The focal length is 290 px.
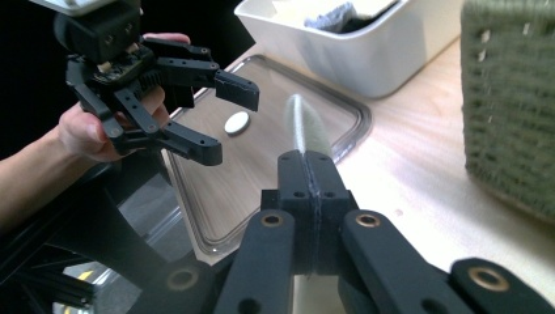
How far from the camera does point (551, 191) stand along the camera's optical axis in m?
0.141

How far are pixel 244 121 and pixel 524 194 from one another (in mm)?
273

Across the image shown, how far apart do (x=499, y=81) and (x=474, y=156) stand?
6.2 cm

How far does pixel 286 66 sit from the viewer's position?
1.311ft

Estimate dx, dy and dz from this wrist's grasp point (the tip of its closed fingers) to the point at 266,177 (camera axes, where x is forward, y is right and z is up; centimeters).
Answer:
(16.9, -1.9, -1.5)

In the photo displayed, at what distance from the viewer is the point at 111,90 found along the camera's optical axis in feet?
0.684

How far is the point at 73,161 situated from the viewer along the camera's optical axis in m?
0.297

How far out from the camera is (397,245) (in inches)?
2.40

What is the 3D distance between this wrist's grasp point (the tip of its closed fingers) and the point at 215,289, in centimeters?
6.4

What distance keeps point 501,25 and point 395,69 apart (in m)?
0.148

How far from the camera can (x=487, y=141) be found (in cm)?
15.4

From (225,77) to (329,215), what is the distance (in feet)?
0.577

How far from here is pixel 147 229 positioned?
4.618 feet

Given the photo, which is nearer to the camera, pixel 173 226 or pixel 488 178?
pixel 488 178

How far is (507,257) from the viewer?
152 millimetres

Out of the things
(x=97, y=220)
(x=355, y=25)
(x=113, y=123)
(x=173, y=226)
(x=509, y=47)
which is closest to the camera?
(x=509, y=47)

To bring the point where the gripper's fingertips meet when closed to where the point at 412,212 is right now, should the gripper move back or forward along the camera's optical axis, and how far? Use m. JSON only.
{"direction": "forward", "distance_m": 0.079}

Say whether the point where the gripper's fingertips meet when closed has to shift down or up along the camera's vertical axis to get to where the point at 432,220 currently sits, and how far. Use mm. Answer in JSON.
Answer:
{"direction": "down", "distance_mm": 35}

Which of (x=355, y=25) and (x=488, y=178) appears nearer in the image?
(x=488, y=178)

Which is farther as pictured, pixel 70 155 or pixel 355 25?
pixel 70 155

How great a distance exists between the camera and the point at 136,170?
4.941 feet

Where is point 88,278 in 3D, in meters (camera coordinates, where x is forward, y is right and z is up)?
(1.400, -0.936, -0.607)

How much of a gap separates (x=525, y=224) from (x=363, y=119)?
140 mm

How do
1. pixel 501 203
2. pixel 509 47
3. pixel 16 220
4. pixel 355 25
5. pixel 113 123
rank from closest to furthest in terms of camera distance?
1. pixel 509 47
2. pixel 501 203
3. pixel 113 123
4. pixel 355 25
5. pixel 16 220

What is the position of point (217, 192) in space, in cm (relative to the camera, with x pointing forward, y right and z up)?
(30.1, -6.2, -3.9)

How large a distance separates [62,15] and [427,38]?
0.279 meters

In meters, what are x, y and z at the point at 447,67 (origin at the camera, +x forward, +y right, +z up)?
(0.255, 0.154, 0.080)
